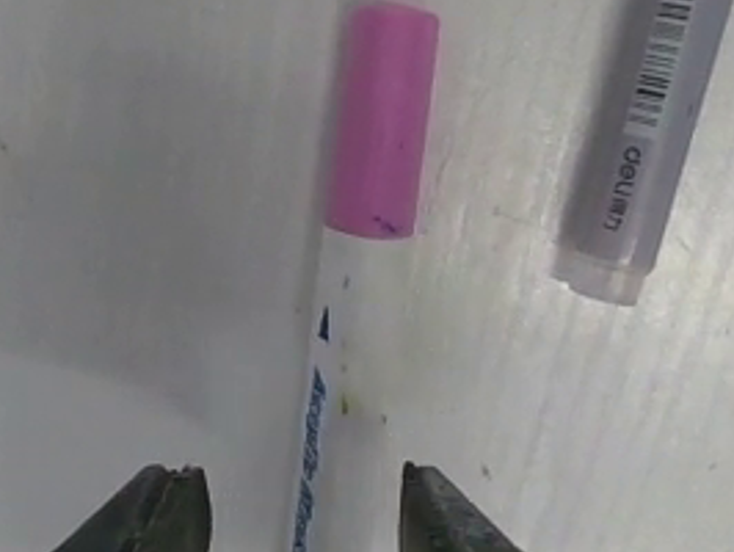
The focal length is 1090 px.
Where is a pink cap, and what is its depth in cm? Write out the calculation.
Pixel: (393, 42)
Edge pixels: (366, 234), (395, 4)
Span in pixels = sqrt((395 - 366)^2 + (234 - 4)^2) = 232 px
Actual span: about 3.1 cm
Depth = focal length * actual span / span in pixels = 1090 * 3.1 / 232 = 14.6 cm
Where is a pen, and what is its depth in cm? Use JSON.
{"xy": [343, 487], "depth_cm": 16.5}
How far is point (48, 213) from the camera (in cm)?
15.5
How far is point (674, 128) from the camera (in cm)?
14.3
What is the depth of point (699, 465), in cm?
16.4
